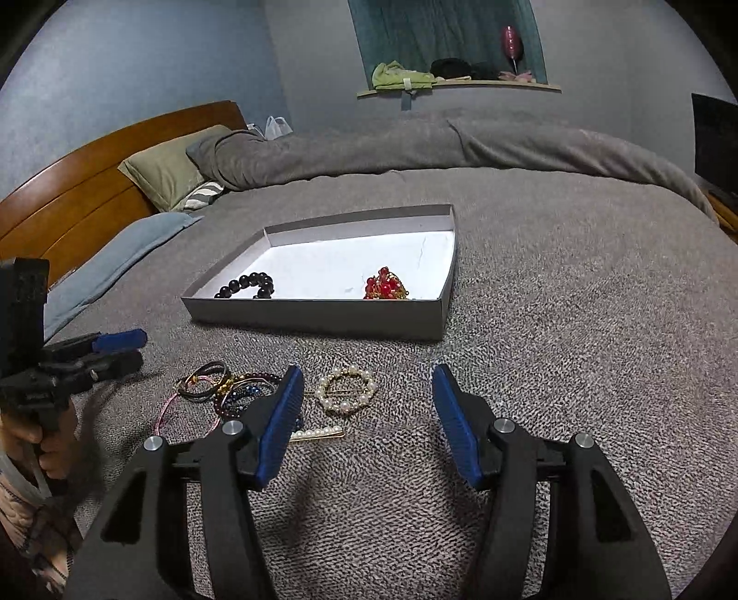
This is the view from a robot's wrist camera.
more distant of pixel (477, 286) / pixel (419, 365) ... Pixel (477, 286).
range to pixel (335, 479) ... 12 centimetres.
depth of pixel (253, 299) ... 23 centimetres.
closest between pixel (493, 183) and pixel (285, 145) ... Pixel (493, 183).
pixel (253, 299) to pixel (419, 365) straight line ... 15 centimetres.
depth of pixel (305, 70) ... 175 centimetres.
